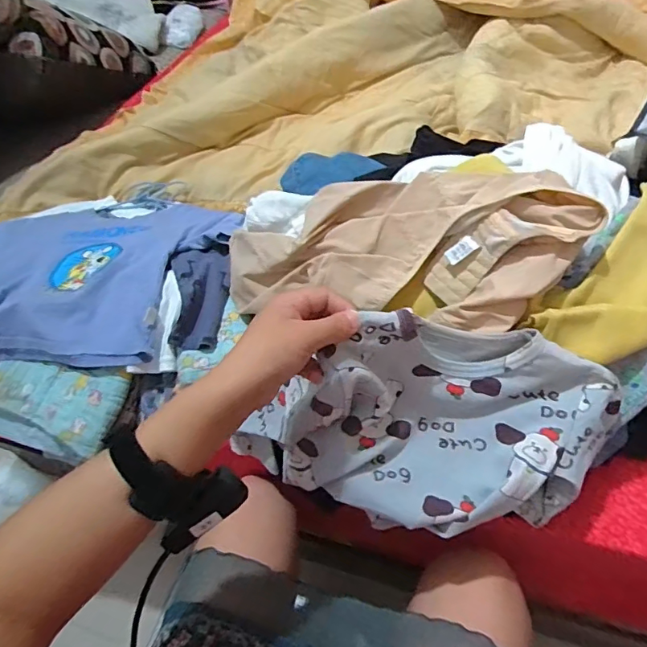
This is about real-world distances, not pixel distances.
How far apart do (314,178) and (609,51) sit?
93.3 centimetres

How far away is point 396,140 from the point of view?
0.994 metres

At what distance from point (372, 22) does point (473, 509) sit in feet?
3.702

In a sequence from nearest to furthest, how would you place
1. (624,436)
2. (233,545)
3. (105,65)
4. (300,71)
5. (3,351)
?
(624,436)
(233,545)
(3,351)
(300,71)
(105,65)

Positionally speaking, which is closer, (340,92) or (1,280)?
(1,280)

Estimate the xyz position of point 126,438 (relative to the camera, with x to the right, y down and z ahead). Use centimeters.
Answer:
(-14.0, 8.1, 34.7)

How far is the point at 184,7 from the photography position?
187.9 centimetres

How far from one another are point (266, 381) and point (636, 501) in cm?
44.6

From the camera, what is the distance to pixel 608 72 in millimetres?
1134

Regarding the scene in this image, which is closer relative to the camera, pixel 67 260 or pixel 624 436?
pixel 624 436

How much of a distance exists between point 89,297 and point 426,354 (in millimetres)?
448

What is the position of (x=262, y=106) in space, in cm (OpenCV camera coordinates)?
(-13.3, -47.4, 104.3)

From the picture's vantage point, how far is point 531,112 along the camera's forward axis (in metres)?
0.997

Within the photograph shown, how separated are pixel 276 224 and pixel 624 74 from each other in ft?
3.493

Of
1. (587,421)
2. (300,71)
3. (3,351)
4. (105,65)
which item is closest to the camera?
(587,421)

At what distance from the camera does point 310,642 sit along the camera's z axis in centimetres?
50.7

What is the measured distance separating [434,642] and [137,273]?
1.760 feet

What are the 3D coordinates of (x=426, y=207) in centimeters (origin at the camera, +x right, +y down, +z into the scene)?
(10.7, -12.1, 50.3)

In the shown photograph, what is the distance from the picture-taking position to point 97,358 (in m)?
0.587

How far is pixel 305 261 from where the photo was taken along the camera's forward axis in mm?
516

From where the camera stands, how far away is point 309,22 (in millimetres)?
1236

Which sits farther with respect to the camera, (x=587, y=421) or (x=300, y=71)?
(x=300, y=71)

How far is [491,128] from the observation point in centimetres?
88.8
